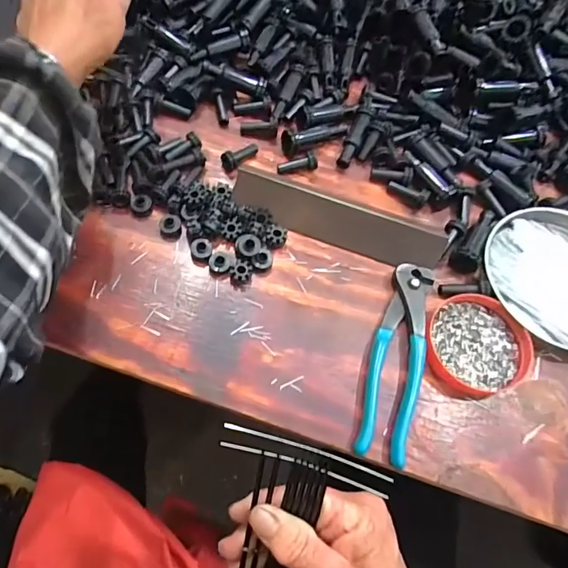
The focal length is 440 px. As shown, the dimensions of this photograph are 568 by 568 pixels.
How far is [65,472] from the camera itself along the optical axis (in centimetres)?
47.9

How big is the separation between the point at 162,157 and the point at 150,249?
96 millimetres

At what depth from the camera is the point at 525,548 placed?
3.588 feet

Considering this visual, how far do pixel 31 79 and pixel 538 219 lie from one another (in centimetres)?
44.0

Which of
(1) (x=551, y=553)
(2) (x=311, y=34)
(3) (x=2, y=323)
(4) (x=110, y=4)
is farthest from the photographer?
(1) (x=551, y=553)

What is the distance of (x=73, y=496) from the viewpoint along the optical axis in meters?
0.469

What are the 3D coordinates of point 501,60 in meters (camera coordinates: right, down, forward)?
(0.212, -0.221, 0.472)

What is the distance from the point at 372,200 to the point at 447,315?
0.413ft

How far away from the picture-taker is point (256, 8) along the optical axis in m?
0.493

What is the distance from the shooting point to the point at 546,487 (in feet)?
1.144

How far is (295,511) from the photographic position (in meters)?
0.262

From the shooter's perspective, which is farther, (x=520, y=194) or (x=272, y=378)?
(x=520, y=194)

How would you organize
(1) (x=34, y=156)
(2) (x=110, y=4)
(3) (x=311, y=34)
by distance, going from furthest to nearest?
(3) (x=311, y=34), (2) (x=110, y=4), (1) (x=34, y=156)

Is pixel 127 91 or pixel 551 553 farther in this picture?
pixel 551 553

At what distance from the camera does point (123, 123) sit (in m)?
0.425

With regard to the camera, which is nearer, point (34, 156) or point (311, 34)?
point (34, 156)

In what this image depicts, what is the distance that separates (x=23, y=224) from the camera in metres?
0.237

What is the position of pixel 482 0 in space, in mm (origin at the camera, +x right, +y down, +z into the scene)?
(199, -290, 487)

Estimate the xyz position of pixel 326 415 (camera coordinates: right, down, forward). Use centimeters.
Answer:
(3.1, 10.2, 34.4)

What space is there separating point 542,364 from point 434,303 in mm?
97

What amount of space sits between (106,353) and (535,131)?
46.6 cm

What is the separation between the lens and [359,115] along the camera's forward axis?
458mm

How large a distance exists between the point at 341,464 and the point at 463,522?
0.999 meters
